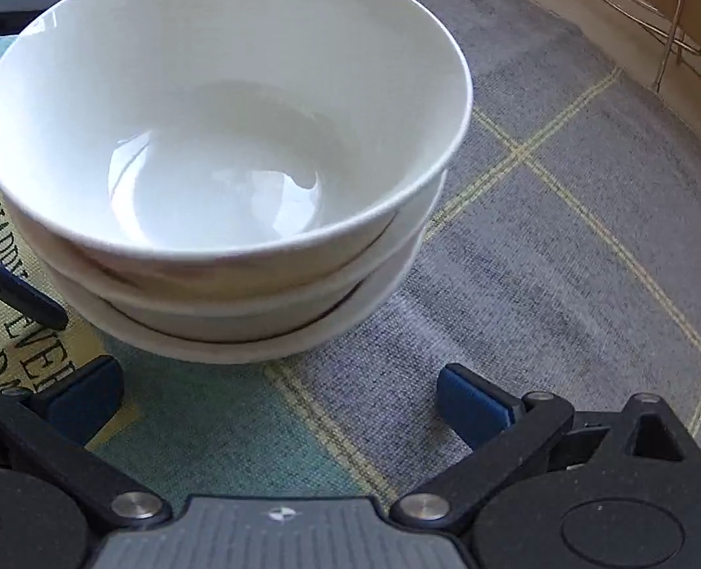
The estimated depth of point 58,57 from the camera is 9.9 cm.
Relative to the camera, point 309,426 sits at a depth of 14.9 cm.
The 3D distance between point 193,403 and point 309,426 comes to 3.7 cm.
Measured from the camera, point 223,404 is 14.8 cm away.
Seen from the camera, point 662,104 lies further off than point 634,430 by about 19.9 cm.
